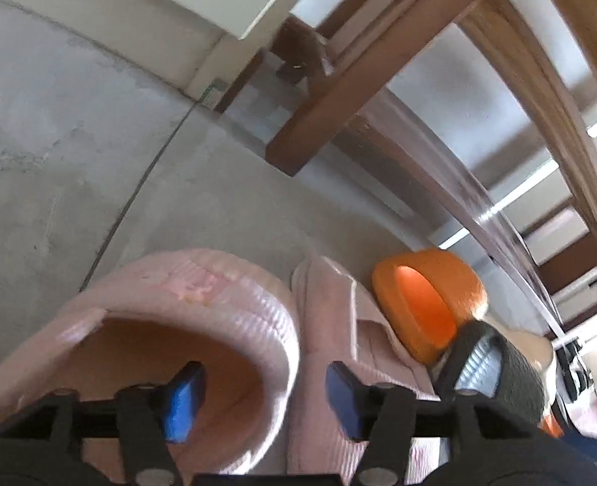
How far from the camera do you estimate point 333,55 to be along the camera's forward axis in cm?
40.6

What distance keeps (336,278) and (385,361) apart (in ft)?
0.302

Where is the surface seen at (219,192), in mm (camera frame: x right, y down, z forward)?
(-62, -41, 294)

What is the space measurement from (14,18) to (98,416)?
40.5 cm

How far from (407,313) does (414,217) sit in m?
0.321

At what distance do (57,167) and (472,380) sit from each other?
13.34 inches

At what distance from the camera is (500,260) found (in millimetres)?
462

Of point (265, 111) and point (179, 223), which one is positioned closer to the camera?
point (179, 223)

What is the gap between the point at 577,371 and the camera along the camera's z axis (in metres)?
0.924

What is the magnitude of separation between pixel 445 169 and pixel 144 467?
1.646ft

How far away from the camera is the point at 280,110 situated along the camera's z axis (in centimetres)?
47.2

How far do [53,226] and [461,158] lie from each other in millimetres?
790

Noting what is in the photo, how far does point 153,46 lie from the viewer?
0.310m

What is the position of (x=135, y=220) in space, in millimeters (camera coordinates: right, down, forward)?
(-103, -16, 223)

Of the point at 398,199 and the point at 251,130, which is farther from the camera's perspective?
the point at 398,199

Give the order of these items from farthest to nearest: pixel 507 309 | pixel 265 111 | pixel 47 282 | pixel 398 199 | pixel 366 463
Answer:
pixel 507 309 > pixel 398 199 > pixel 265 111 > pixel 47 282 > pixel 366 463

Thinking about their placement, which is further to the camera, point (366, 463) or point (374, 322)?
point (374, 322)

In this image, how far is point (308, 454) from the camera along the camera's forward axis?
17.7 centimetres

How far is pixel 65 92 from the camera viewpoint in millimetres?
242

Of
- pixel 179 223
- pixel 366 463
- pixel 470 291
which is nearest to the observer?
pixel 366 463

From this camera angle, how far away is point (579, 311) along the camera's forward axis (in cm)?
60.5

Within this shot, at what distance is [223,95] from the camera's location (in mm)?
350

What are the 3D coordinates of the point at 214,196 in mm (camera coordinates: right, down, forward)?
(-65, -37, 287)
